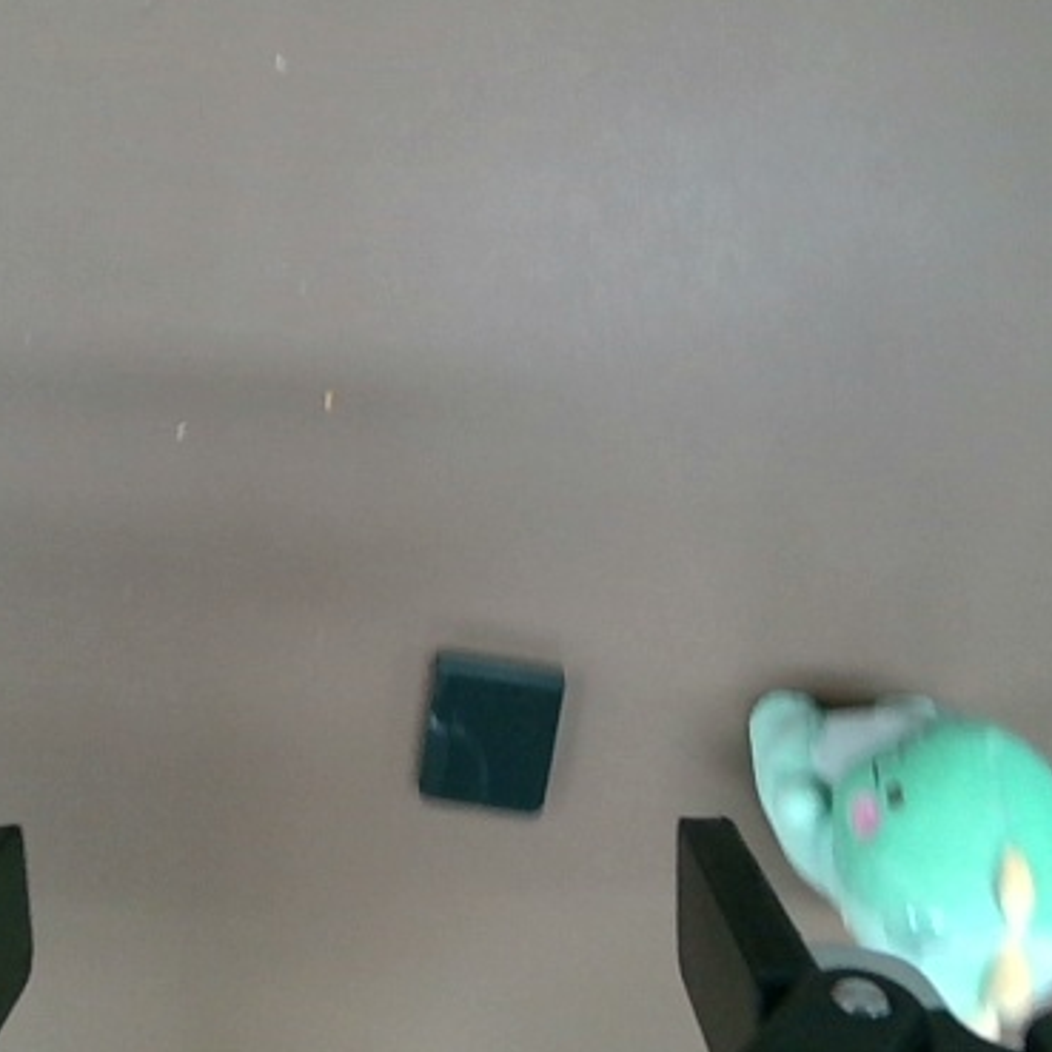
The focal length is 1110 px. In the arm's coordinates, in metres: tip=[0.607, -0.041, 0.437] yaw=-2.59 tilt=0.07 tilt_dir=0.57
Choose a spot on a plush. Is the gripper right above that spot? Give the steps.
Plush: at (925, 853)
Where the gripper would land: (457, 455)
Error right in the image ≈ 0.194 m
Error up in the image ≈ -0.142 m
Image right, in the arm's axes = (cos(yaw), sin(yaw)) = (cos(-2.59), sin(-2.59)) = (-0.852, -0.524)
Image up, in the arm's axes = (-sin(yaw), cos(yaw)) = (0.524, -0.852)
Move = error right × image right + error up × image up = 0.194 × (-0.852, -0.524) + (-0.142) × (0.524, -0.852) = (-0.240, 0.019) m
New position = tip + move = (0.607, -0.041) + (-0.240, 0.019) = (0.367, -0.022) m
Length of the move = √((-0.240)² + 0.019²) = 0.241 m
Lined up (within 0.02 m)? 0.241 ≥ 0.02, so no
